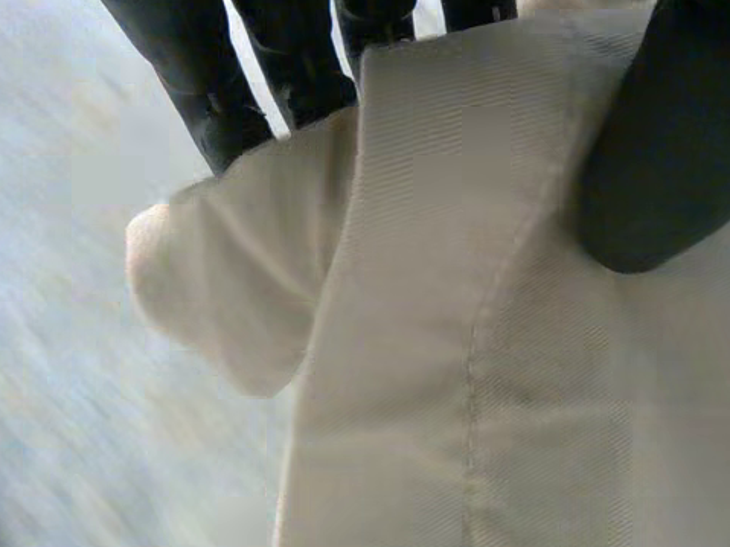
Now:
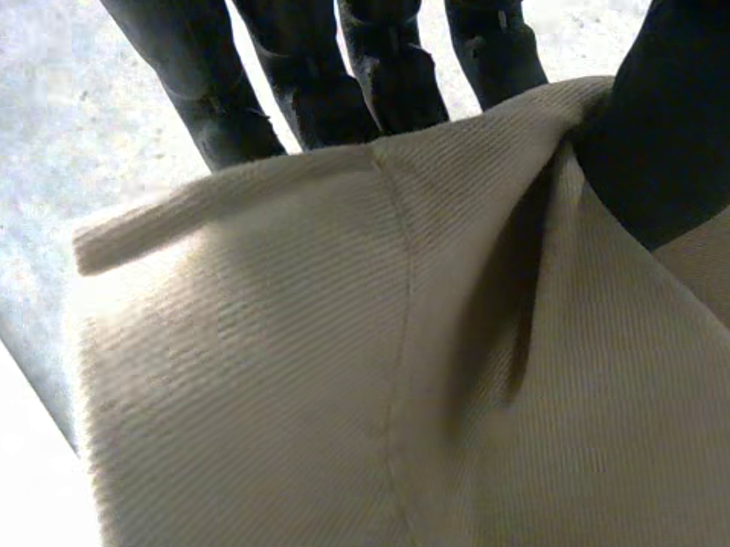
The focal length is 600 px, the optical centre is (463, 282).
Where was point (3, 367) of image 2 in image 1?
out of view
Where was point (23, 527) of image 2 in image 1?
out of view
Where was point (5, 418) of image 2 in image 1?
out of view
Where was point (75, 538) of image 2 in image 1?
out of view
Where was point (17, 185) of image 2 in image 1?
out of view
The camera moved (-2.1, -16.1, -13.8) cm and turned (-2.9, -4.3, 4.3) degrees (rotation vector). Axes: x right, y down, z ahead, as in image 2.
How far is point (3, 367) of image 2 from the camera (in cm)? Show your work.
Same point in image 1: out of view, so can't triangulate
Depth by eye ≈ 72.3 cm
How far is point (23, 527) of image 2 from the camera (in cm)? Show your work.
Same point in image 1: out of view, so can't triangulate
Depth by eye ≈ 61.2 cm
